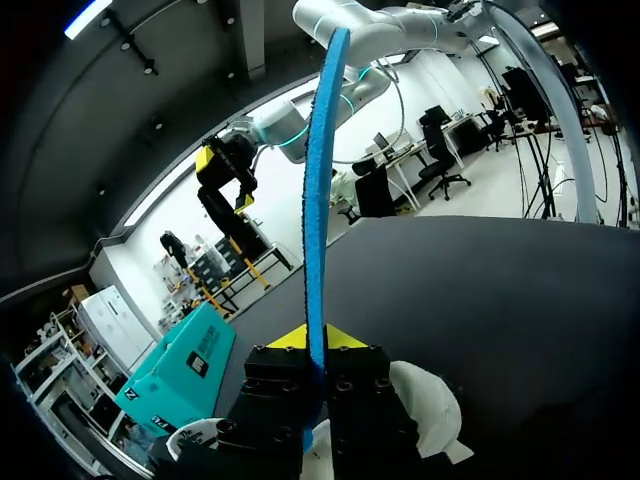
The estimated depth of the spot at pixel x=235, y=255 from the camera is 2.60 m.
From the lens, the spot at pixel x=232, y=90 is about 2.38 m away.
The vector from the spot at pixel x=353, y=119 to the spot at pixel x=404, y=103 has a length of 1.25 m.
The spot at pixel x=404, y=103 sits 3.17 m from the camera.
